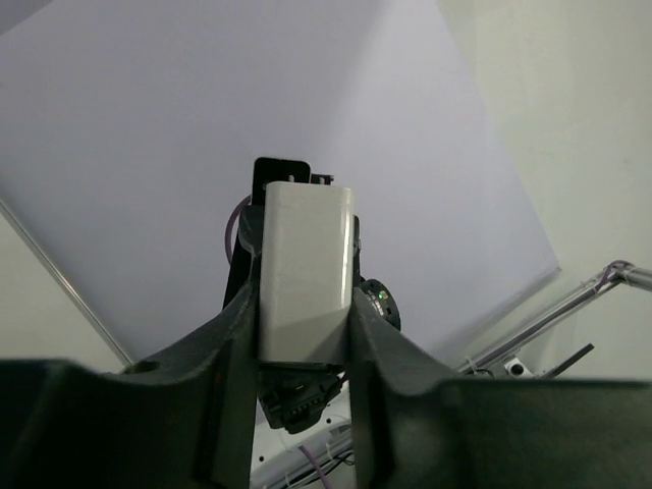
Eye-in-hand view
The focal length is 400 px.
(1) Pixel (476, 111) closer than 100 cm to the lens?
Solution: Yes.
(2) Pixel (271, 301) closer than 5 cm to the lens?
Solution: No.
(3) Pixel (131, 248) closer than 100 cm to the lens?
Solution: Yes.
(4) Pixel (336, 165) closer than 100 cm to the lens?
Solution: Yes.
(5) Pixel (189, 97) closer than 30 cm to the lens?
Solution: No.
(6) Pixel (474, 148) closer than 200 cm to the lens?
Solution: Yes.
